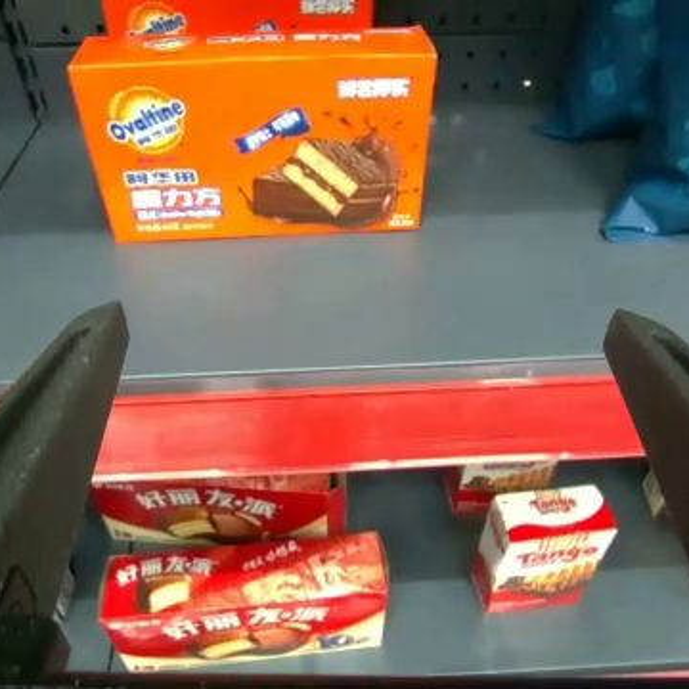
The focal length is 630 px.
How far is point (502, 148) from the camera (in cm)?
47.1
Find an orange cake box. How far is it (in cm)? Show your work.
Location: (259, 131)
Endpoints: (87, 139), (429, 129)
Span in pixels = √((429 − 87)² + (139 − 129)²) = 342 px
True span ≈ 18.5 cm
Depth = focal length × true span ÷ span in pixels = 630 × 18.5 ÷ 342 = 34.1 cm
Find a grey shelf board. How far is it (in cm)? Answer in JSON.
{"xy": [492, 289], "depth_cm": 34.2}
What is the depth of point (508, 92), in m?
0.53
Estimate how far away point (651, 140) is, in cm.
38.0
